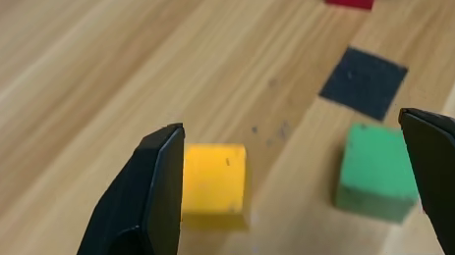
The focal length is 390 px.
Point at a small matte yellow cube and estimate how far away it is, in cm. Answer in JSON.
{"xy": [214, 179], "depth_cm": 21.4}
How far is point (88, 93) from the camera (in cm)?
30.7
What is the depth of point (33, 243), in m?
0.244
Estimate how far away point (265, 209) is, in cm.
24.2
